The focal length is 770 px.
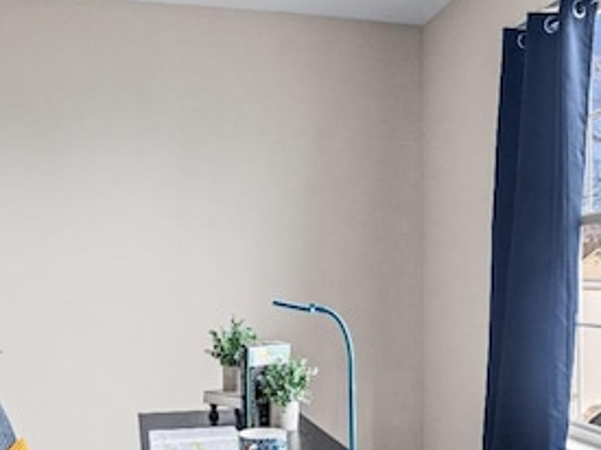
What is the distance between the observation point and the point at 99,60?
3.73 meters

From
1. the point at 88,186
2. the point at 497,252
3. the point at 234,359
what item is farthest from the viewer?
the point at 88,186

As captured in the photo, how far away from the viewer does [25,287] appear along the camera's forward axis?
3554 mm

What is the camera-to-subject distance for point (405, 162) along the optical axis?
13.4ft

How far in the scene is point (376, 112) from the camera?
406 cm

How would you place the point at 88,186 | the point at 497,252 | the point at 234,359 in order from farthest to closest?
the point at 88,186
the point at 497,252
the point at 234,359

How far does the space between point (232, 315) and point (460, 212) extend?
1203 mm

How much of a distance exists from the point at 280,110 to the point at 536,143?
150 centimetres

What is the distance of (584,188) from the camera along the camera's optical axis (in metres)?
2.90

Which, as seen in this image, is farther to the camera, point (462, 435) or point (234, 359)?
point (462, 435)

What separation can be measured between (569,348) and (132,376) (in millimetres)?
2019

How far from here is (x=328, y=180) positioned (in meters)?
3.96

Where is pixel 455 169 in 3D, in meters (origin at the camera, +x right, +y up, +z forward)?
(0.73, 0.26, 3.69)

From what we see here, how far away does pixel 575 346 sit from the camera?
2783mm

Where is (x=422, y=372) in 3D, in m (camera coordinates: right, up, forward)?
(0.64, -0.78, 3.99)

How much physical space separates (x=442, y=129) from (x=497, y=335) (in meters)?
1.23

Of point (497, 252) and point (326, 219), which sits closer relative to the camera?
point (497, 252)

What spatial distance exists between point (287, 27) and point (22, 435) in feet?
7.78

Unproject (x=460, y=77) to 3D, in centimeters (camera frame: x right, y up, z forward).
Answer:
(75, 69, 369)

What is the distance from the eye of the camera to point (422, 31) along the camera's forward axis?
13.6ft

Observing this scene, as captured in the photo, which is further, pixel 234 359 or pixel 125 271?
pixel 125 271

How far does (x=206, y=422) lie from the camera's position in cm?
252

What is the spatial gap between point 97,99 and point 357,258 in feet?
4.95
